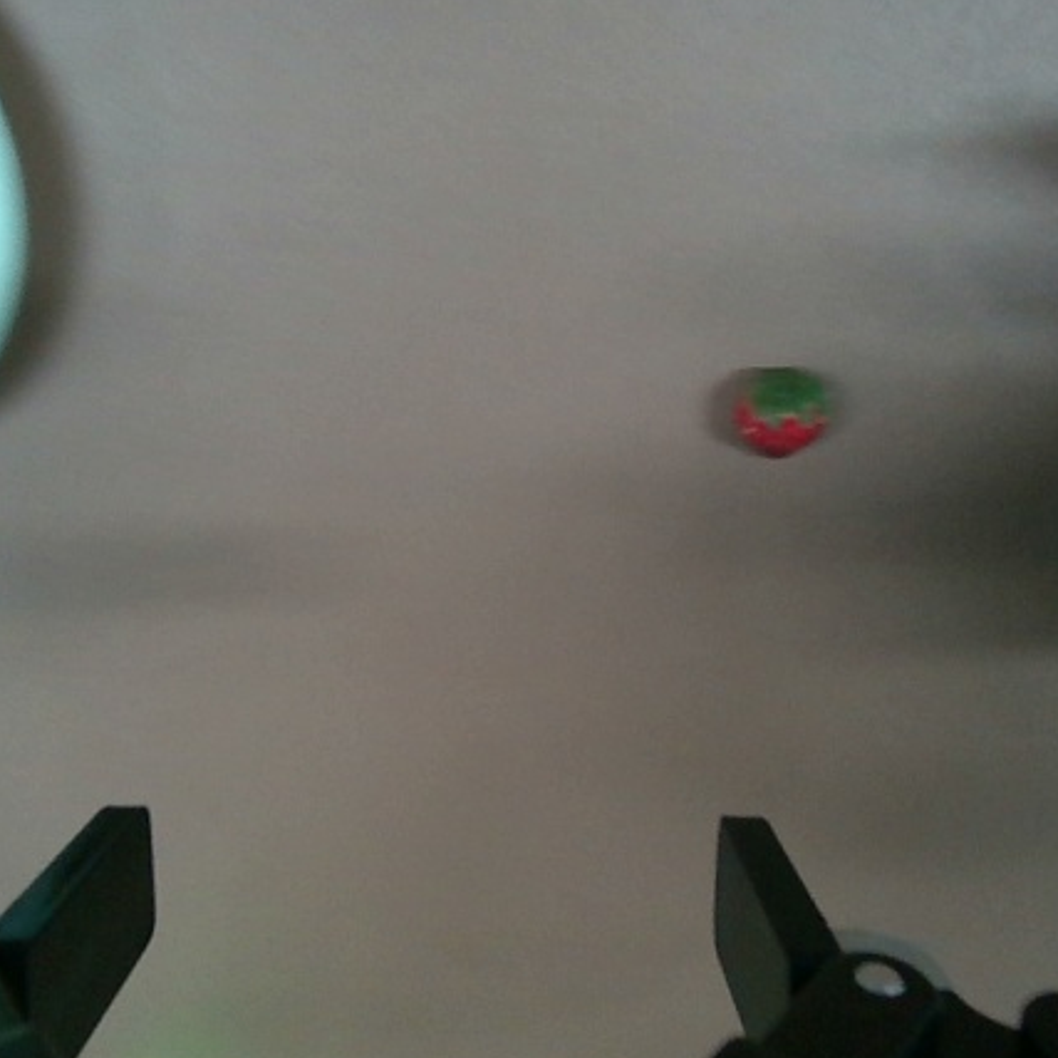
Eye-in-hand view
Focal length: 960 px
* **estimated width of the strawberry at x=781, y=410:** 1.4 in
* **depth reading for the strawberry at x=781, y=410:** 13.8 in
